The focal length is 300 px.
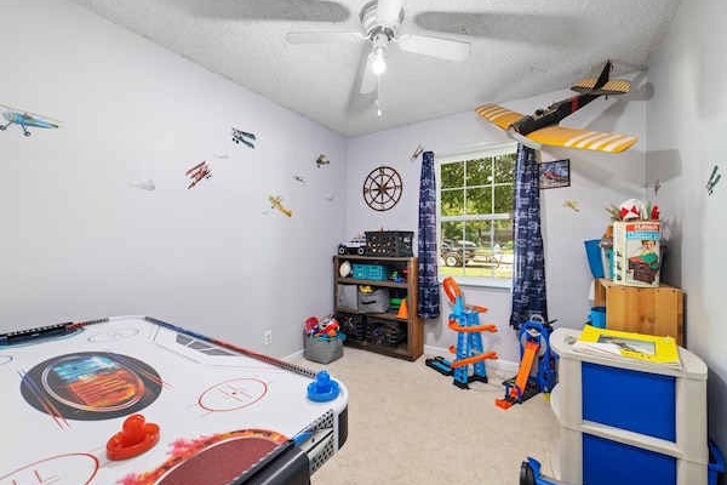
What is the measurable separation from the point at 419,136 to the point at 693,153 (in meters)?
2.16

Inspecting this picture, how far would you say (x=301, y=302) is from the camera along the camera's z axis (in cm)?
310

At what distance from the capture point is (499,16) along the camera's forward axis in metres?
1.78

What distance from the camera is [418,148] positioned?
3291mm

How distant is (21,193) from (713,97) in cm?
327

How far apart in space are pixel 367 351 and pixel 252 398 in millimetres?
2574

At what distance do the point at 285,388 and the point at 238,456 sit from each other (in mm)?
269

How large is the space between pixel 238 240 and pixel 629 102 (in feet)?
10.9

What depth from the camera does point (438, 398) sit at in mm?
2301

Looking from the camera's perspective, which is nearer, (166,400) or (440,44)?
(166,400)

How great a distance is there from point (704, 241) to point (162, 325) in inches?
105

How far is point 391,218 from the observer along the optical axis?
3.46 metres

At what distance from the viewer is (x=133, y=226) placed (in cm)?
187

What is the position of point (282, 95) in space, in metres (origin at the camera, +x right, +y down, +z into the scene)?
(-0.73, -1.33, 2.70)

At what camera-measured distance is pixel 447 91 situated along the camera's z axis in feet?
8.58

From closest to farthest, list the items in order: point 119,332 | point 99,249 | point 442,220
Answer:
point 119,332 < point 99,249 < point 442,220

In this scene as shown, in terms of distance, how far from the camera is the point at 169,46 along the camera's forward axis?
2035mm

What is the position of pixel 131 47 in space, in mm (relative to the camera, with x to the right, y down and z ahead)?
(-1474, -1234, 1877)

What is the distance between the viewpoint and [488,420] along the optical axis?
2.03m

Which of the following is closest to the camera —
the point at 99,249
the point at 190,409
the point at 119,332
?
the point at 190,409

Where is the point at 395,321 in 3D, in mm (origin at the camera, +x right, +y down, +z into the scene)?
(345, 860, 3231)

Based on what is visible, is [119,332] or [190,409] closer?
[190,409]

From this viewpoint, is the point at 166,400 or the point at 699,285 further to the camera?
the point at 699,285
